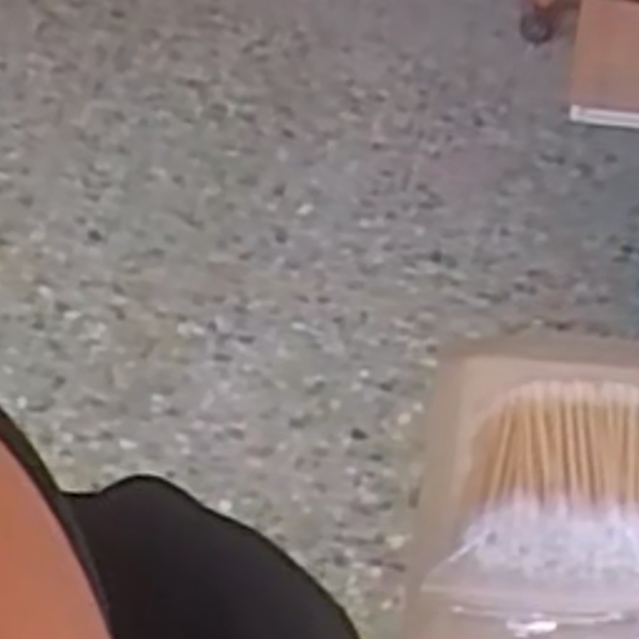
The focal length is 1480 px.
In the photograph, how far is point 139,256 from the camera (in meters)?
1.517

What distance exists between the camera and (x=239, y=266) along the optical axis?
1.503 metres

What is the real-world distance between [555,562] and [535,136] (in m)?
1.368

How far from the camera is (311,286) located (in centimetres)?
145.9

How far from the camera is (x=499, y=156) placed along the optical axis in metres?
1.770

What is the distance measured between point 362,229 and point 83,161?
330 mm

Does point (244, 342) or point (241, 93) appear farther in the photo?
point (241, 93)

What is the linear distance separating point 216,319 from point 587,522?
99.9 cm

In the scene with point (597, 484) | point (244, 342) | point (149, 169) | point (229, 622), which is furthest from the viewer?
point (149, 169)

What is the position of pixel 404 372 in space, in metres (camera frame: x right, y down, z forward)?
(0.078, 0.048, 1.342)

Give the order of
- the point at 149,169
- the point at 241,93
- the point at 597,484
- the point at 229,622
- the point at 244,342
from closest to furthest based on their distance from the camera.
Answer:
the point at 229,622
the point at 597,484
the point at 244,342
the point at 149,169
the point at 241,93

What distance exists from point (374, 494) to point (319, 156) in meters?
0.654

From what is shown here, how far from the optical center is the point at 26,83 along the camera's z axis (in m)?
1.820

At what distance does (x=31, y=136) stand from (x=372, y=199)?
1.421 ft

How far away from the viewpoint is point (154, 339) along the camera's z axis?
140.4 cm

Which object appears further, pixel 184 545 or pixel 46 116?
pixel 46 116

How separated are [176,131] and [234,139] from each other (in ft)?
0.277

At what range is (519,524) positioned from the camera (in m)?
0.442

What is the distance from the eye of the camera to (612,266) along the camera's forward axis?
147.9 centimetres

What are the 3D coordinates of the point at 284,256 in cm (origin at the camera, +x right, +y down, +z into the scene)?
(-3.5, -6.4, 151.4)

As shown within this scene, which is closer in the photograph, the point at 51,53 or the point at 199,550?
the point at 199,550

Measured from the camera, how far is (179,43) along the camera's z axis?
6.526 ft

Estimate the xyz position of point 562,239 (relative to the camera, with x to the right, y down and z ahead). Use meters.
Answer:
(0.256, -0.085, 1.546)
